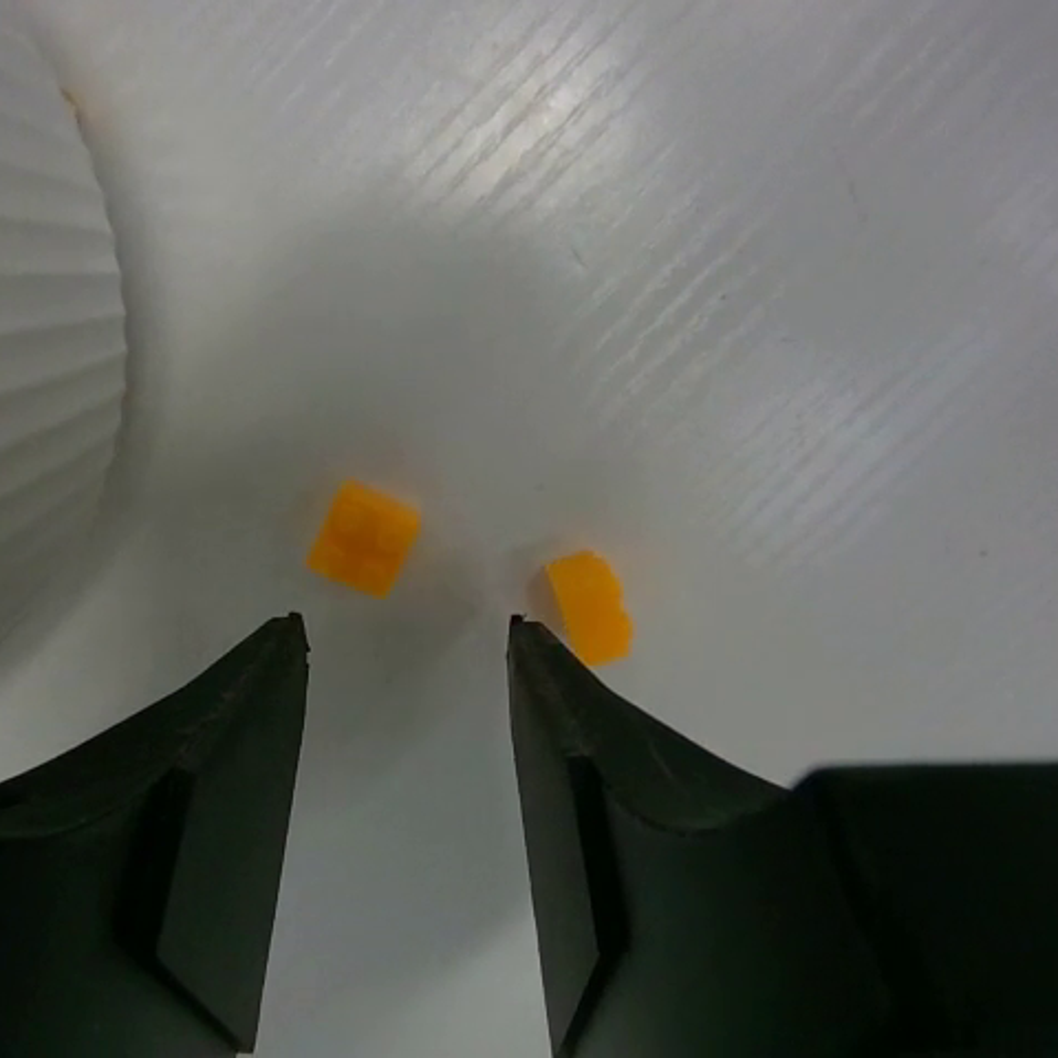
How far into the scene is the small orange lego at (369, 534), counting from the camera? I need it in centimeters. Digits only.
15.9
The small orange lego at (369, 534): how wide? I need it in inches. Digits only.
0.6
